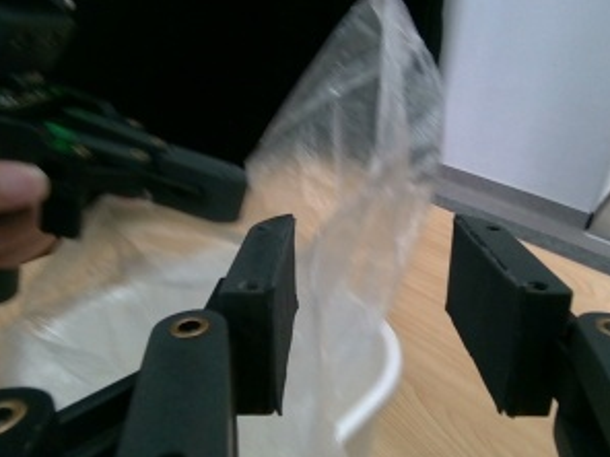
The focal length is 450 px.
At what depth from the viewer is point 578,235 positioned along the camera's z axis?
1.607m

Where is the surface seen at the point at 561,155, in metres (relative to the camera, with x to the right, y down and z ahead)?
(0.972, -0.277, 1.625)

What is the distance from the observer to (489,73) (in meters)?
1.662

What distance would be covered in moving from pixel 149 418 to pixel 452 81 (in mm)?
1922

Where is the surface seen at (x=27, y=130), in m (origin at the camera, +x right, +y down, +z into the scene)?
(-0.104, -0.037, 0.176)

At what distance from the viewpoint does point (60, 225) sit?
202 mm

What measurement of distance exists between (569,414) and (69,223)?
199 mm

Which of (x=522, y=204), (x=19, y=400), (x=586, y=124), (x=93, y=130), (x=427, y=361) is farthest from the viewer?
(x=522, y=204)

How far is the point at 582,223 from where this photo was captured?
163.3cm

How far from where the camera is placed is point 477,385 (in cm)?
34.5

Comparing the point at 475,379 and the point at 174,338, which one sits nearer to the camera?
the point at 174,338

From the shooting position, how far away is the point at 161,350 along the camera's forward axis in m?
0.063

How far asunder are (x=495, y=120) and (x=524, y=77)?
195mm

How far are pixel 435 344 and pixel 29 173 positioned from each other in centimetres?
32.4

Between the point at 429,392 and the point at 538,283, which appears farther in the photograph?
the point at 429,392

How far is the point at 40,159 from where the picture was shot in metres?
0.180

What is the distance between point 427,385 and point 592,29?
1.553m

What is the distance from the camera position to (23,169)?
17.7 centimetres

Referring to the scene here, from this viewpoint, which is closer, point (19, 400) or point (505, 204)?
point (19, 400)

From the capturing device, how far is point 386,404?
1.095ft

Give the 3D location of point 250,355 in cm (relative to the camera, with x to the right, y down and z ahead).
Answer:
(-0.9, 2.1, 7.4)

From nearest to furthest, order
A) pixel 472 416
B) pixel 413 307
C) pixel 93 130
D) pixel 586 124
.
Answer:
pixel 93 130
pixel 472 416
pixel 413 307
pixel 586 124

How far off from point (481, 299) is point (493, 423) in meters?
0.284
